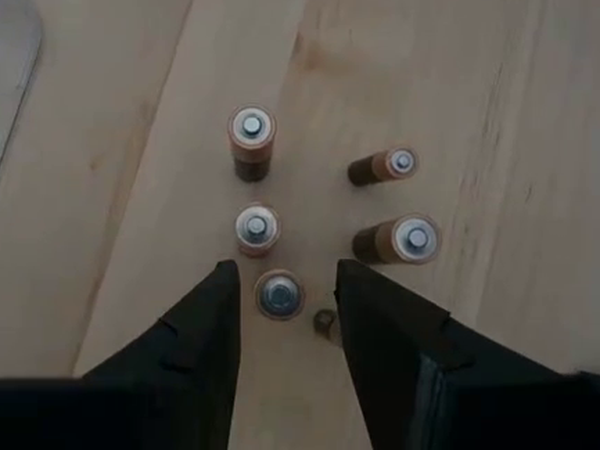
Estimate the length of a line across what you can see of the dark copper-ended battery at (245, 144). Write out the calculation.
Real size ≈ 1.2 cm
Opposite edges: (230, 144), (273, 144)
Size in pixels = 273 − 230 = 43 px
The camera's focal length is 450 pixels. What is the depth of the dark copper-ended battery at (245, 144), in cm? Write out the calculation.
Distance = focal length × real size ÷ size in pixels = 450 × 1.2 ÷ 43 = 12.6 cm
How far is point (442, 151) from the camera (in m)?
0.174
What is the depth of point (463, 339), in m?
0.066
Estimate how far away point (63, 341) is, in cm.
16.9
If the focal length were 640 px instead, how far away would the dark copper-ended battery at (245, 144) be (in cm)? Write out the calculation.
Distance = focal length × real size ÷ size in pixels = 640 × 1.2 ÷ 43 = 17.9 cm
